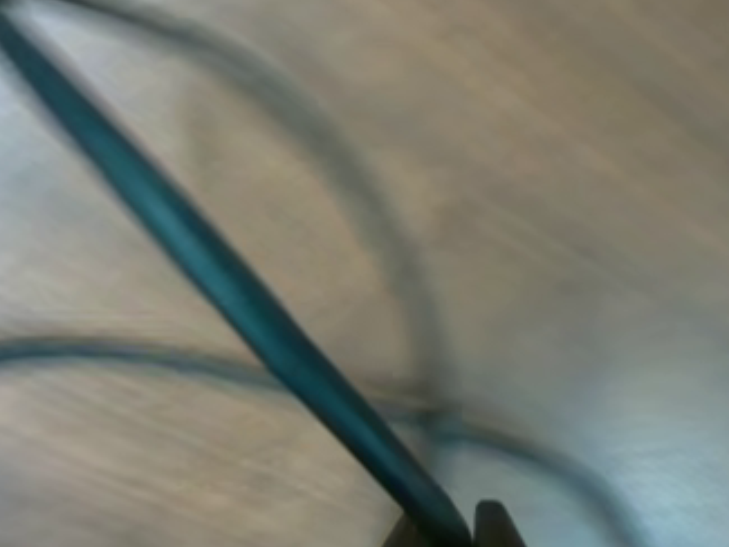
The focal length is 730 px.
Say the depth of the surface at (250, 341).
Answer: 17.0cm.
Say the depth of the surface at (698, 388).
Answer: 19.7cm.
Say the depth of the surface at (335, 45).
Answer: 16.8cm.
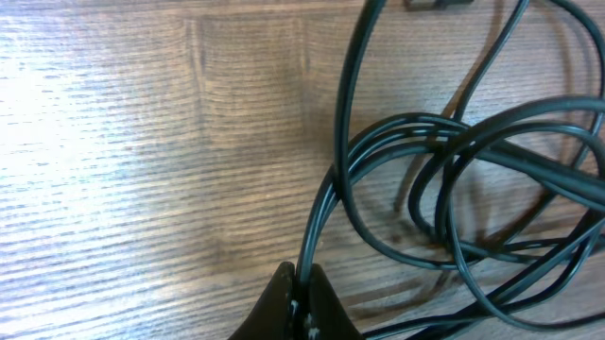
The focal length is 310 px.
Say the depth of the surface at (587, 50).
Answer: 14.2cm.
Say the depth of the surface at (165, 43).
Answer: 9.9cm.
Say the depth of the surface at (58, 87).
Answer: 9.3cm.
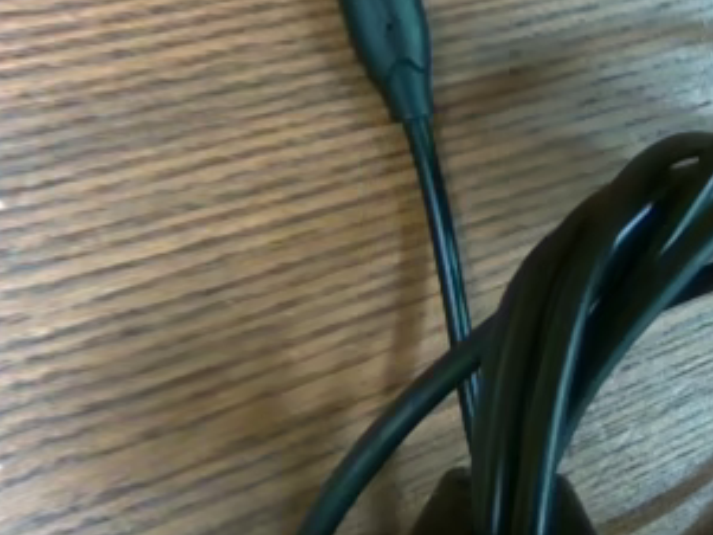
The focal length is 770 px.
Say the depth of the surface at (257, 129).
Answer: 10.6cm.
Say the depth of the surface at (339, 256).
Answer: 11.2cm.
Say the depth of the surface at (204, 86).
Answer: 10.4cm.
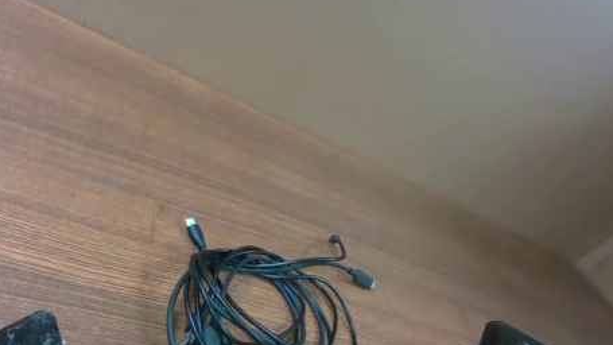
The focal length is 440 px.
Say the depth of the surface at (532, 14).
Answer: 62.8cm.
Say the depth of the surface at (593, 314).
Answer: 79.7cm.
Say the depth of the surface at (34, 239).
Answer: 26.3cm.
